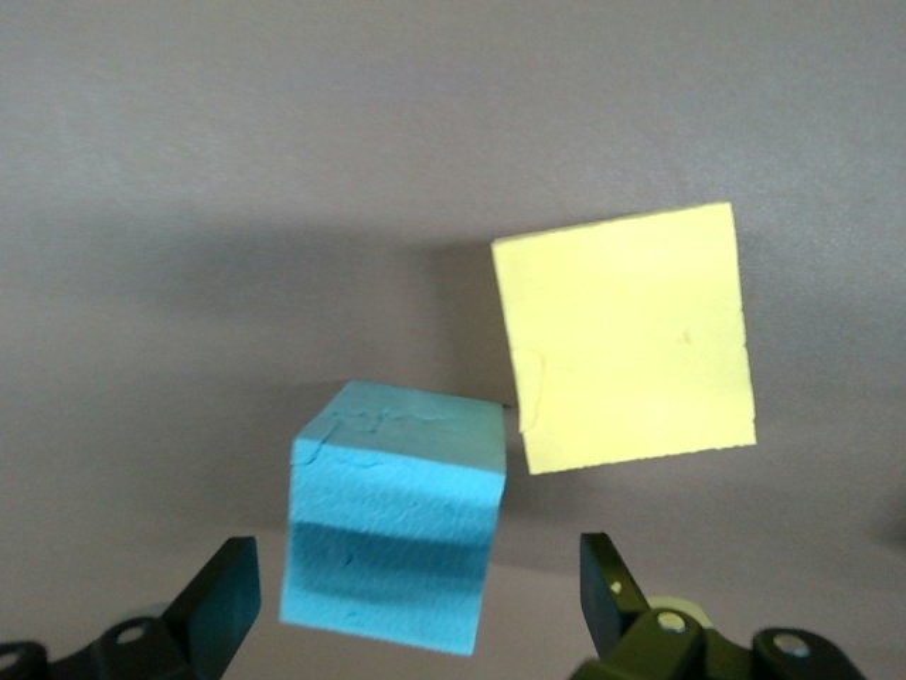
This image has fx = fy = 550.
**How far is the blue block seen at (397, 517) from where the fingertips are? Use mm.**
My estimate: 17 millimeters.

